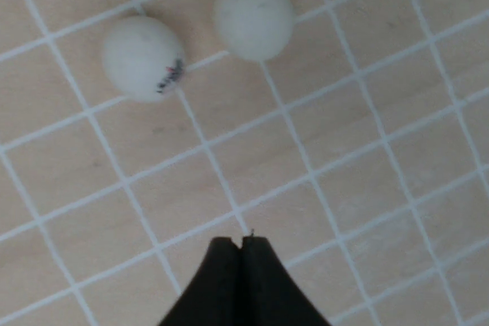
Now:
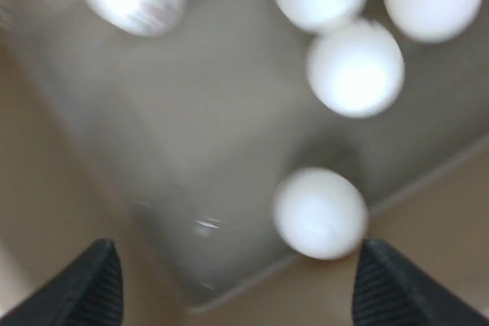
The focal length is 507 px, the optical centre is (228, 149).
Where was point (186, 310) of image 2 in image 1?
out of view
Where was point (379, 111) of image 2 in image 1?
out of view
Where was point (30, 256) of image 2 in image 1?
out of view
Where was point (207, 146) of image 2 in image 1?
out of view
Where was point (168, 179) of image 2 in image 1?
out of view
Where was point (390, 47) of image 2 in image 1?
out of view
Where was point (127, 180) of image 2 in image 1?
out of view
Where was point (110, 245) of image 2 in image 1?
on the gripper
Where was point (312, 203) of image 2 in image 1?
out of view
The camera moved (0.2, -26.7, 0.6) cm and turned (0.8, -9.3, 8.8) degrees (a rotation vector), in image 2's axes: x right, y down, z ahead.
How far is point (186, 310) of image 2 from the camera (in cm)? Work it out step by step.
Match in image 1: out of view, so can't triangulate
Depth by eye ≈ 25.7 cm
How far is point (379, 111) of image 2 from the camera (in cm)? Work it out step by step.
Match in image 1: out of view, so can't triangulate
Depth by eye ≈ 24.8 cm
